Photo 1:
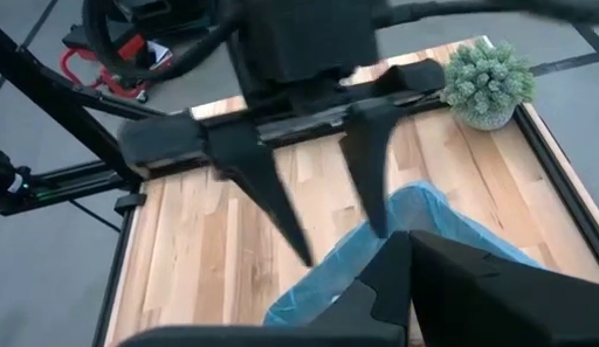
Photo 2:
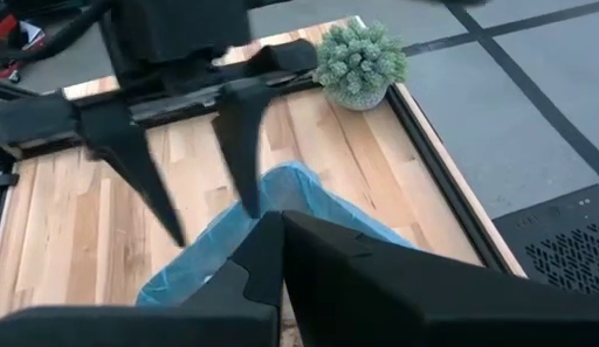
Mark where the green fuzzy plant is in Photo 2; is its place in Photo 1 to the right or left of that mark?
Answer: right
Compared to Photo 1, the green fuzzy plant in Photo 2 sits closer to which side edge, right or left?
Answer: left
